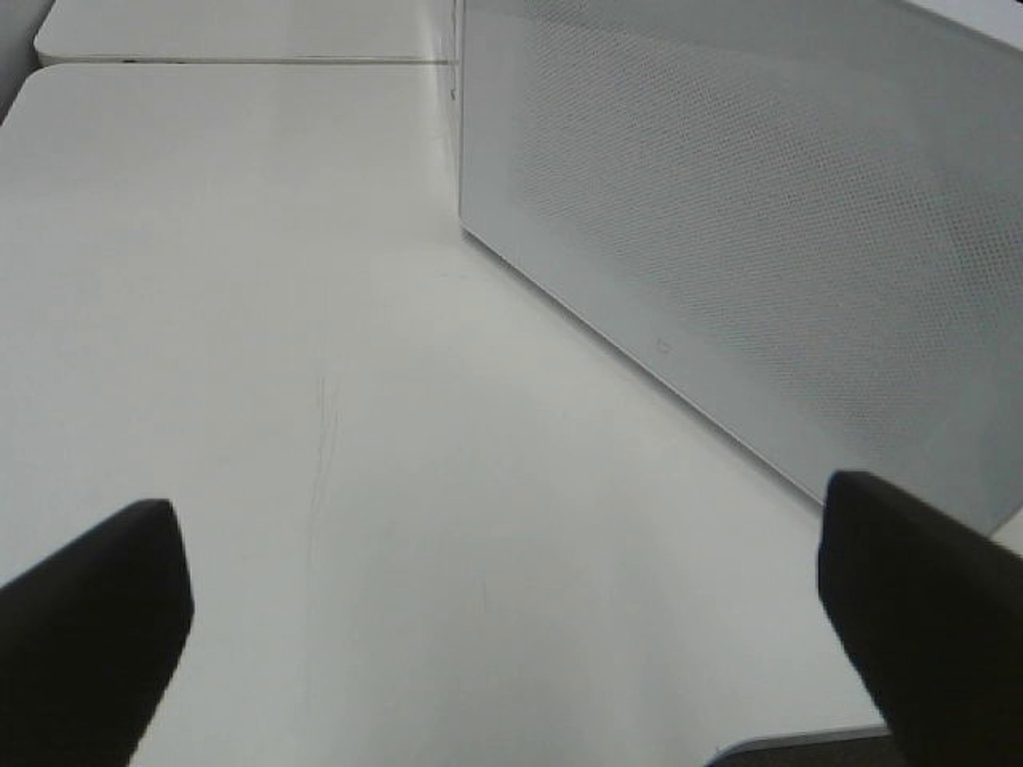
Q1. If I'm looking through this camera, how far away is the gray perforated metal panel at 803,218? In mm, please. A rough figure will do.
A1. 331mm

